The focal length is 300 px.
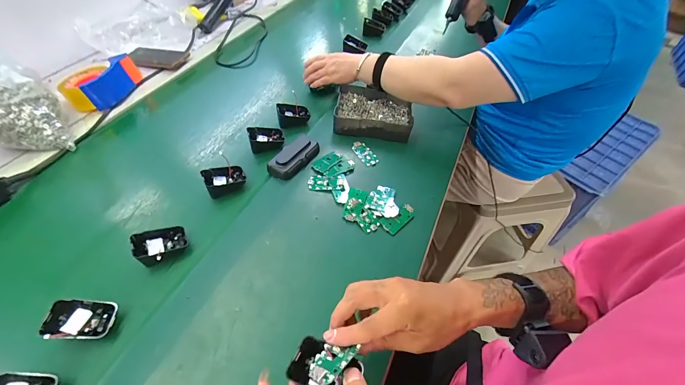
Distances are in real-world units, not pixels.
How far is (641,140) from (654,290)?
1467 mm

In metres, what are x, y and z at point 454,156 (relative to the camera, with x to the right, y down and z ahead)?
(0.248, -0.080, 0.667)

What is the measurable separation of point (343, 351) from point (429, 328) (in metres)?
0.083

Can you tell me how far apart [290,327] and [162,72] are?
720 millimetres

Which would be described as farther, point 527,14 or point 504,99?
point 527,14

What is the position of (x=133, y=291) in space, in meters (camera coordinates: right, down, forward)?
(-0.299, 0.142, 0.431)

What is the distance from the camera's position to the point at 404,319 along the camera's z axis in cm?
27.5

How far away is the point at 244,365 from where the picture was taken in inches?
14.59

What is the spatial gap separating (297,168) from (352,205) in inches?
5.10

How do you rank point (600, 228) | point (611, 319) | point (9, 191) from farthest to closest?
point (600, 228), point (9, 191), point (611, 319)

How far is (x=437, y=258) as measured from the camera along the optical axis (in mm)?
1053

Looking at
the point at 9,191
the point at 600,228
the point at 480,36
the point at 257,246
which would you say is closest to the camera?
the point at 257,246

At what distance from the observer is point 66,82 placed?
2.196 ft

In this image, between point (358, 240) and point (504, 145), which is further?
point (504, 145)

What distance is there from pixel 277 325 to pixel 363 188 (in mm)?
265

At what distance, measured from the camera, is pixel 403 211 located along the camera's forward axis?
51.4 centimetres

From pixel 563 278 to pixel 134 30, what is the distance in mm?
1129

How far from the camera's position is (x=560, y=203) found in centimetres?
86.6

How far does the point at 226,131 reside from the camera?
0.639 metres

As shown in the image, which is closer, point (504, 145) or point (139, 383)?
point (139, 383)

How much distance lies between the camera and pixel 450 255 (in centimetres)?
104.0

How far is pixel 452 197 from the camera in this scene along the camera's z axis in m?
0.870

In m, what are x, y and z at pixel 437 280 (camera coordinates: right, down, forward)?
(0.334, 0.309, 1.059)
